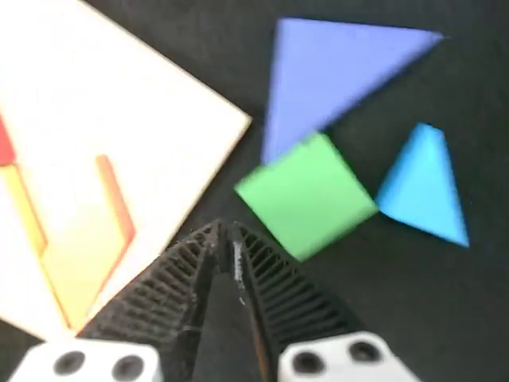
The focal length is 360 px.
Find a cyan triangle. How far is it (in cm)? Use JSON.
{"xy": [426, 186], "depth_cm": 13.0}
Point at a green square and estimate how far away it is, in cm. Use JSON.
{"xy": [305, 194], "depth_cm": 13.4}
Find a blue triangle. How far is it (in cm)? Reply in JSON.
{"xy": [333, 68], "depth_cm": 11.9}
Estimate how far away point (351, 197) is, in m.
0.14
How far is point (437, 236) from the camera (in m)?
0.15
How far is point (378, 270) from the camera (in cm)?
15.0
